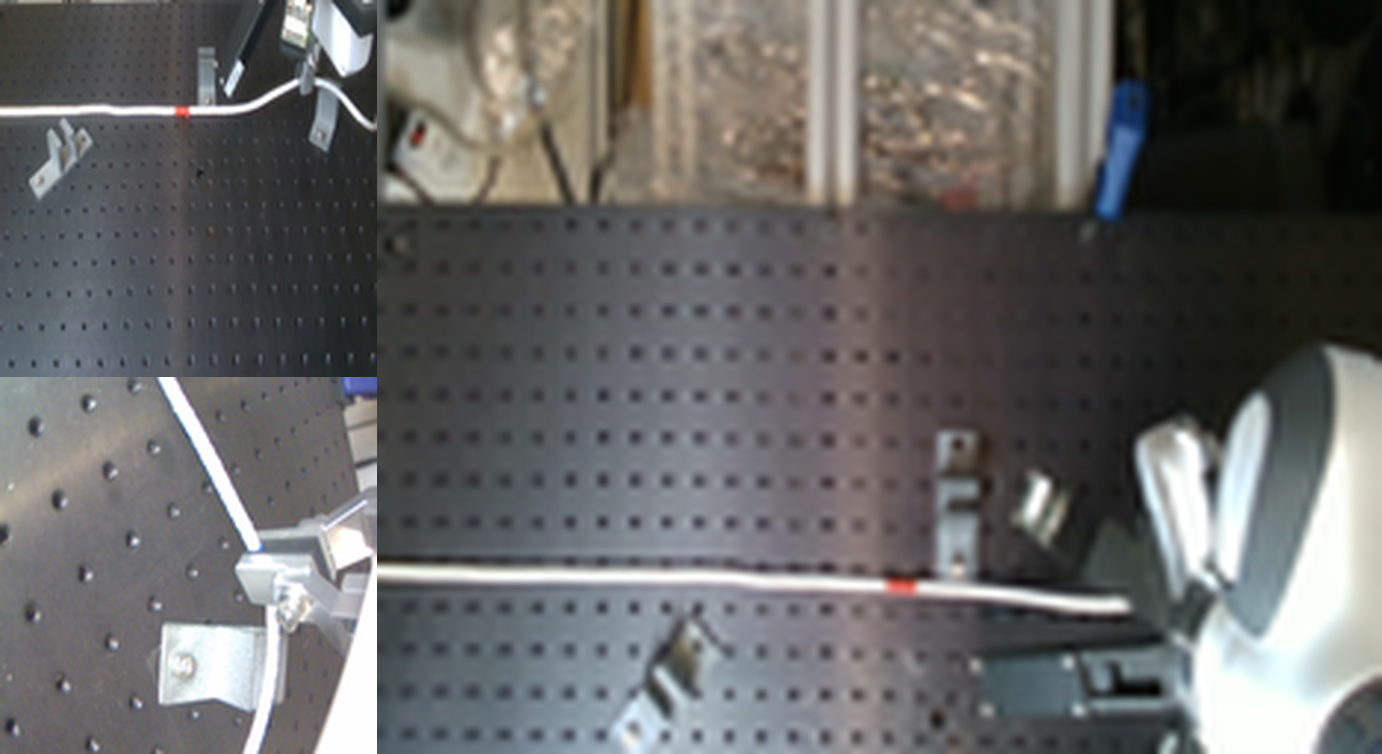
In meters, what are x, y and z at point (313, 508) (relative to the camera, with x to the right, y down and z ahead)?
(0.102, -0.034, 0.231)

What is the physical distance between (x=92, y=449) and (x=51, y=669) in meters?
0.071

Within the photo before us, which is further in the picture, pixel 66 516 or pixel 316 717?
pixel 316 717

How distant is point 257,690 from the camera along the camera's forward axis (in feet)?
0.470

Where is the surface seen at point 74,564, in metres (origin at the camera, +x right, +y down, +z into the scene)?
(-0.045, 0.000, 0.120)

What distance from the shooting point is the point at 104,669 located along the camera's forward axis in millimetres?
127

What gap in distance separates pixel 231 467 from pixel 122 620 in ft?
0.306

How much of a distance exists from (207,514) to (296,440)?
0.344ft

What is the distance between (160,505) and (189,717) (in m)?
0.083

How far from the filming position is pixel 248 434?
0.185 metres

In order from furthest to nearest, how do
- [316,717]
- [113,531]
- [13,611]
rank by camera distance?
[316,717], [113,531], [13,611]

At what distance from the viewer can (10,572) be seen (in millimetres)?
104

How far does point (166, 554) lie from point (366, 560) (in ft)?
0.861

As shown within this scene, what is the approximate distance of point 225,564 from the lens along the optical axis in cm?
17.0

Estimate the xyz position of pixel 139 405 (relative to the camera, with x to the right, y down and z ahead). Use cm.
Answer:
(-2.2, -5.7, 13.9)

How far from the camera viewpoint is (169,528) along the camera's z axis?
148mm

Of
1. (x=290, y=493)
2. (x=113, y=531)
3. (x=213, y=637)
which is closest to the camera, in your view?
(x=113, y=531)

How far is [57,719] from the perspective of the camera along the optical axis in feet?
0.371

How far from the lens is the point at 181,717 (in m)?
0.150

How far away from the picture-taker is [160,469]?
146 mm

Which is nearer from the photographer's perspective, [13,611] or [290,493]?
[13,611]

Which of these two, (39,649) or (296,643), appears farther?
(296,643)

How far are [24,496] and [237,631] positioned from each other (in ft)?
0.354
